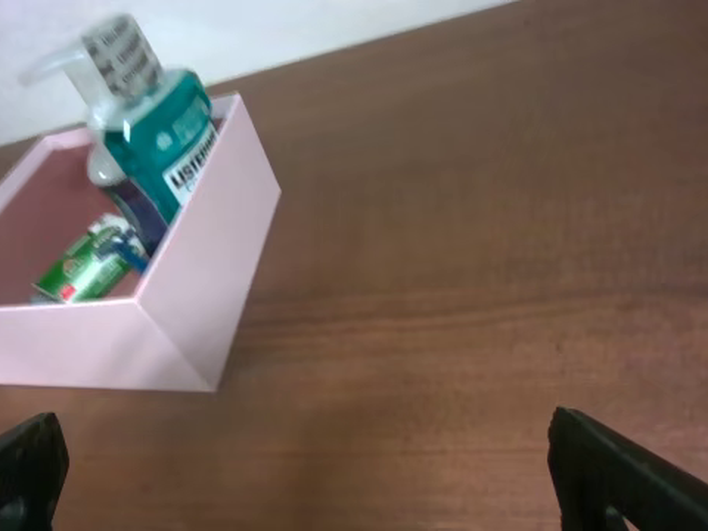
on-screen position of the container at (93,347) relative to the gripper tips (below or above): above
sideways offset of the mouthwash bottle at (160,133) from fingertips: 3 in left
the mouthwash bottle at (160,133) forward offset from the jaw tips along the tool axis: 8 in
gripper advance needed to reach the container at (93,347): 6 in
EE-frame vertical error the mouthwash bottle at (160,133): 1 in up
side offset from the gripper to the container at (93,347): 5 in left
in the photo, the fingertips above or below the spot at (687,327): below
